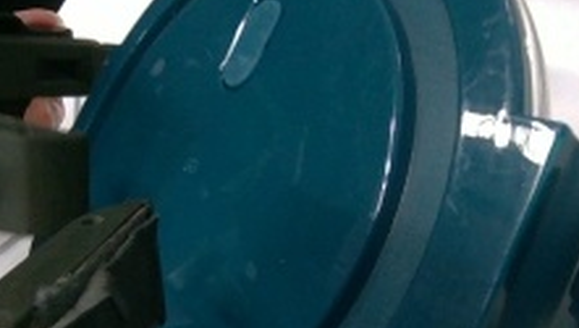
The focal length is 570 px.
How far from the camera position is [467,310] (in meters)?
0.071

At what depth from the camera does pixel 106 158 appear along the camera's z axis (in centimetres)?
16.3

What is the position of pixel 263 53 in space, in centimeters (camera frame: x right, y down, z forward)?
(-0.5, -2.4, 12.6)

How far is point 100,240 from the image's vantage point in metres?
0.080

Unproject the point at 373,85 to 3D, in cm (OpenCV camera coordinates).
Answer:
(1.5, -1.4, 9.9)

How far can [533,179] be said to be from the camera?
0.072m

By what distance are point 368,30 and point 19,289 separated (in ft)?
0.230

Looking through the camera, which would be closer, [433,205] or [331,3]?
[433,205]

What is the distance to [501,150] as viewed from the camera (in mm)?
77

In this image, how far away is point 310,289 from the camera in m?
0.092

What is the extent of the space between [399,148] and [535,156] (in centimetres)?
2.3

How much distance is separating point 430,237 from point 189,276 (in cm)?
5.4

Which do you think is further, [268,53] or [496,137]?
[268,53]

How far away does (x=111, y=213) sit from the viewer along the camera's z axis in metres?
0.088

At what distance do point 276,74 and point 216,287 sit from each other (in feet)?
0.147

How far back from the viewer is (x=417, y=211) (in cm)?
8.4

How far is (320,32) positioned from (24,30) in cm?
14.6

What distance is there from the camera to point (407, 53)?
0.097 metres

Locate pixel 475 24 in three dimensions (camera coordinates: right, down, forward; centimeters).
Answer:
(3.0, -2.2, 8.9)

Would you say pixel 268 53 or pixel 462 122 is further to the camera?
pixel 268 53

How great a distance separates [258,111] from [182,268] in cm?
3.6
